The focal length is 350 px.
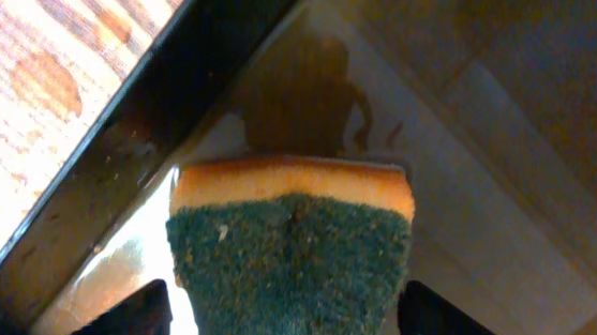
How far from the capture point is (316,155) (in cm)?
9.5

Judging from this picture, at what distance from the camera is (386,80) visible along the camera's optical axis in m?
0.092

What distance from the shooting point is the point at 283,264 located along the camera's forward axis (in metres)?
0.074

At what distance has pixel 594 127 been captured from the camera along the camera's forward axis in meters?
0.096

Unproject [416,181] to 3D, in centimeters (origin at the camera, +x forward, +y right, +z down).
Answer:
(9.8, 3.3, 0.4)

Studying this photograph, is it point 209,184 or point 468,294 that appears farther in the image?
point 468,294

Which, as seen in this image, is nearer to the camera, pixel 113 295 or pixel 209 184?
pixel 209 184

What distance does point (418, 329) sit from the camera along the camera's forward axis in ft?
0.272

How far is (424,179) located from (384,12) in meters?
0.045

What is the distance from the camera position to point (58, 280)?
9.4 cm

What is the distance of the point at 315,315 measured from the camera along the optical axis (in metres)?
0.076

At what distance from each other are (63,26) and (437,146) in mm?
102

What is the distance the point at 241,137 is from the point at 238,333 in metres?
0.048

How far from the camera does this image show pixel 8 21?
0.281ft

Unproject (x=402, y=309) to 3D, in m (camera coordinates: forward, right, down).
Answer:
(0.092, 0.028, 0.038)

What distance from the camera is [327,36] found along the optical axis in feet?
0.290

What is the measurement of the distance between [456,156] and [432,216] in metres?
0.018

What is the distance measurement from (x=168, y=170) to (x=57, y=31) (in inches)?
1.76

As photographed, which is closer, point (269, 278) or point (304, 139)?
point (269, 278)

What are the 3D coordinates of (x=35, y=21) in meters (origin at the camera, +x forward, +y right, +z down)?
(0.086, -0.067, -0.037)

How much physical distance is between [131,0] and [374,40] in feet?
0.202
